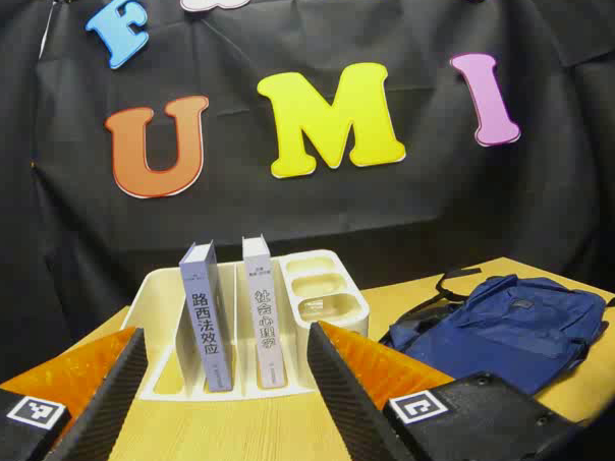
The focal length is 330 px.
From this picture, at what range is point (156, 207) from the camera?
76.8 cm

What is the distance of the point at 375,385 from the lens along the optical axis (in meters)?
0.10

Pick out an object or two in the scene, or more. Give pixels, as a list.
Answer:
- bookshelf [332, 292]

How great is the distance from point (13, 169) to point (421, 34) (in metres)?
1.25

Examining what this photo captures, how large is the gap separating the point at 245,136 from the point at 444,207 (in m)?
0.55

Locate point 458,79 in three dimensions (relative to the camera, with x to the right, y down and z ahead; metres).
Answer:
(0.435, -0.422, 0.708)

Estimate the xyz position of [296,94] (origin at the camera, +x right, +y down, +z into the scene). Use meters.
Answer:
(-0.012, -0.390, 0.755)

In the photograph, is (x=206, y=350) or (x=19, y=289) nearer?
(x=206, y=350)

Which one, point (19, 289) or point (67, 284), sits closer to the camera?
point (19, 289)

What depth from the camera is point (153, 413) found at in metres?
0.36

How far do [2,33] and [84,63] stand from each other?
35.5 cm

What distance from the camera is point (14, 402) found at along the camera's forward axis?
0.05 m

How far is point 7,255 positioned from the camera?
58.5cm

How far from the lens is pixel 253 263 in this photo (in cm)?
39.2

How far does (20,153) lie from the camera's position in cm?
63.6

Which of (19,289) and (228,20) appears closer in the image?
(19,289)

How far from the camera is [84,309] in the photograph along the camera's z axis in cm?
79.3

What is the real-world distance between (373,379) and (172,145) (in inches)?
32.01
